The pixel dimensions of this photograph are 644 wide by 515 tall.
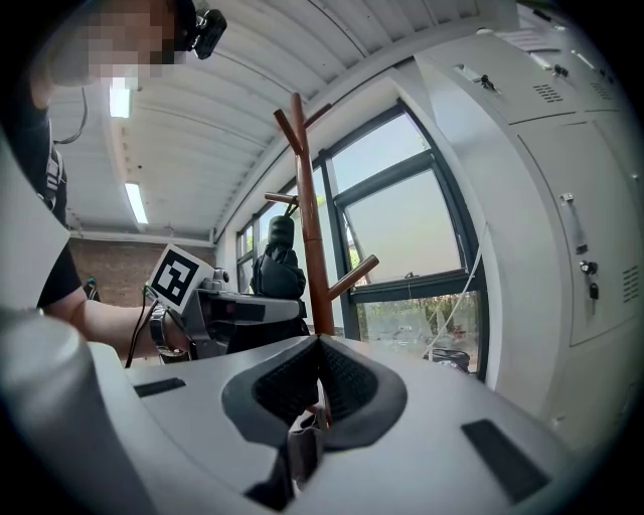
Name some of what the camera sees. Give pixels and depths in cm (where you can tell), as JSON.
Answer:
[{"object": "thin black strap", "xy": [290, 211]}, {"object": "umbrella", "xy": [277, 263], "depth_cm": 18.4}]

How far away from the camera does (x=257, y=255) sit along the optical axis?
2349 millimetres

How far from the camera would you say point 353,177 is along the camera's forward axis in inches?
50.96

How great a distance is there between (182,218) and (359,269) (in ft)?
12.318

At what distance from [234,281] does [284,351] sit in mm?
3264

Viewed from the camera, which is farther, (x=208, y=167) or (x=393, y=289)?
(x=208, y=167)

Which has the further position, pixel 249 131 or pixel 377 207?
pixel 249 131

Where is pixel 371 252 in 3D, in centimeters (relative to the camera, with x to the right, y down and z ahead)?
(40.0, -3.5, 120.1)

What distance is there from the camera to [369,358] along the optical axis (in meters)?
0.074

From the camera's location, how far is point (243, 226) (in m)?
2.843

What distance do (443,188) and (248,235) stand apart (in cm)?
297.7

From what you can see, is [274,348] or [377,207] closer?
[274,348]

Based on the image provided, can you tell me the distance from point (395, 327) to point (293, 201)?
114.0 centimetres

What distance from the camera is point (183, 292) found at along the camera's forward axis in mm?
125

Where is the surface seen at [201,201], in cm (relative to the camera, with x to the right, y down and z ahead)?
(-213.1, -98.3, 218.0)

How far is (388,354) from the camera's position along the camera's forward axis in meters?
0.076

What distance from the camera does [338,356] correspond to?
86 mm

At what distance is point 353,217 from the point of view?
4.265 feet
